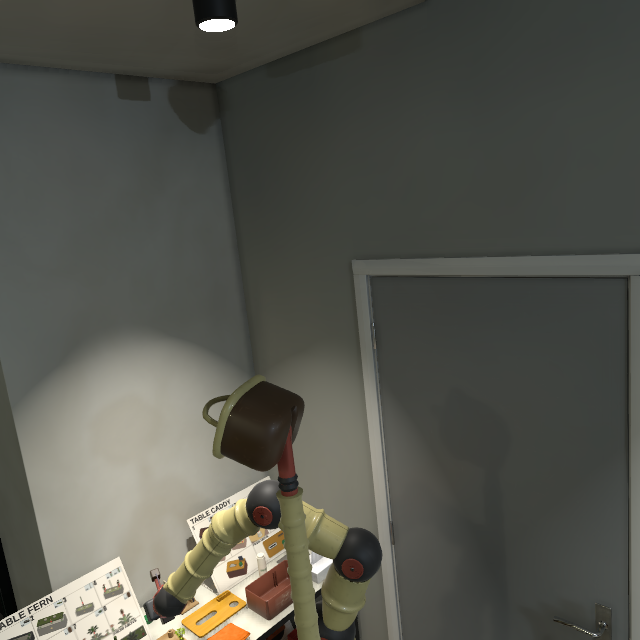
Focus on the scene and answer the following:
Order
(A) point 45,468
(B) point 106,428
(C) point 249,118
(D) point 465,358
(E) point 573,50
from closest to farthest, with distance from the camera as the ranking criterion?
1. (E) point 573,50
2. (D) point 465,358
3. (A) point 45,468
4. (B) point 106,428
5. (C) point 249,118

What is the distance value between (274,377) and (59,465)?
860 millimetres

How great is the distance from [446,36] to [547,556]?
4.892ft

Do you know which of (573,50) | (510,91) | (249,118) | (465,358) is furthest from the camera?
(249,118)

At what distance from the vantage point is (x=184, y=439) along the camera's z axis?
219.4 centimetres

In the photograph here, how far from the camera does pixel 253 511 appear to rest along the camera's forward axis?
1270 mm

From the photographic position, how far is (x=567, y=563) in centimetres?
160.9

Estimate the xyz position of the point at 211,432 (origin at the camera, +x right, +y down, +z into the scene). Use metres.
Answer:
(-0.438, 0.454, 2.285)

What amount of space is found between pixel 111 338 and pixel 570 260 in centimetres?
146.7

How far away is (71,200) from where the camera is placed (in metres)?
1.833

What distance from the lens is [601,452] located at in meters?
1.474

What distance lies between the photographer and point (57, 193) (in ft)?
5.907

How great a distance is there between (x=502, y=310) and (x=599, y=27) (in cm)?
71.2

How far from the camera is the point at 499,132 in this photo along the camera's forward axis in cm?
147.7

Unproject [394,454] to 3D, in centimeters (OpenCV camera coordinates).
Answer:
(26.0, 47.0, 197.7)

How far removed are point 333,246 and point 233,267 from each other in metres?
0.537

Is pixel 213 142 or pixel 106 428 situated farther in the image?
pixel 213 142

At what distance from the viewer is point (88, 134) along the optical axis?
6.105 ft

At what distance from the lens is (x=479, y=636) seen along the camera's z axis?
1.888 m

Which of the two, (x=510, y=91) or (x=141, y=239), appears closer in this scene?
(x=510, y=91)

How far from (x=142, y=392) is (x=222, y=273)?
563mm

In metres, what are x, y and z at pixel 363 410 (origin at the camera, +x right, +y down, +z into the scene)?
(0.156, 0.325, 2.032)

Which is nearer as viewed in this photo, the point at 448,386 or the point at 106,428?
the point at 448,386
